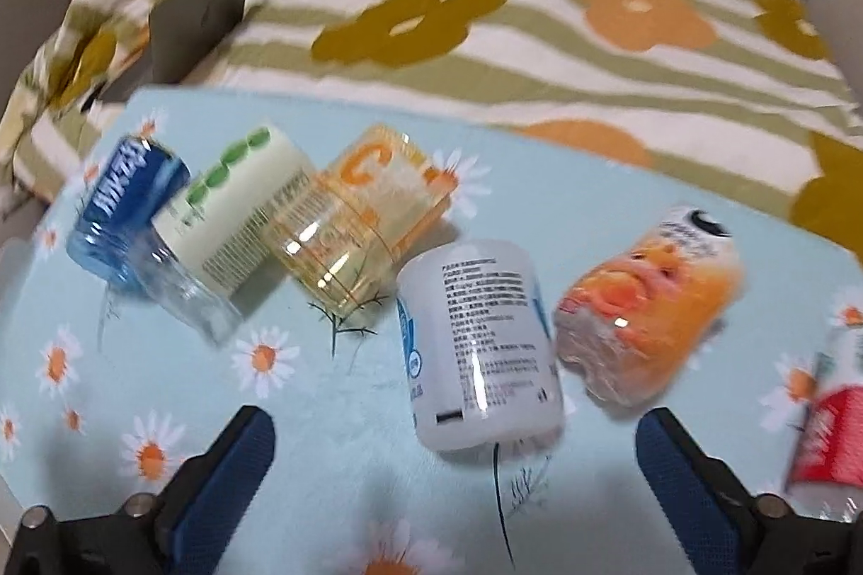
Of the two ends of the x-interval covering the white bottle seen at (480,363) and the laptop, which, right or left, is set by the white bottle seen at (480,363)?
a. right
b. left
a. right
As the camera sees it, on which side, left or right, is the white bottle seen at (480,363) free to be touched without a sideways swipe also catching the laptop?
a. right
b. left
a. right
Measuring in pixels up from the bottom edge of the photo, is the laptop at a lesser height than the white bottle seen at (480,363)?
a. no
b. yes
a. no
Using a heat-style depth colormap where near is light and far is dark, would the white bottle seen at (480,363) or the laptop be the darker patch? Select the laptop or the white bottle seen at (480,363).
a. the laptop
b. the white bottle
a. the laptop
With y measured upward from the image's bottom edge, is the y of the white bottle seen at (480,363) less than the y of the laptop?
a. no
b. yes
b. yes
